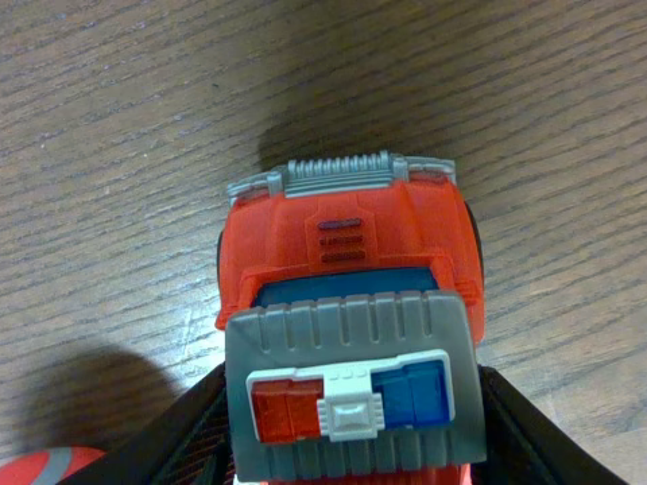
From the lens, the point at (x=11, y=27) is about five inches away.
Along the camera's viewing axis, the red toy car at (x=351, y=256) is three inches out.
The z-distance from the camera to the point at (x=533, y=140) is five inches.
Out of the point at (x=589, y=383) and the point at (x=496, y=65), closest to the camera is the point at (x=496, y=65).
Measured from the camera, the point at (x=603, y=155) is five inches away.
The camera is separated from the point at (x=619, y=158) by five inches.
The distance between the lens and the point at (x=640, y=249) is five inches.
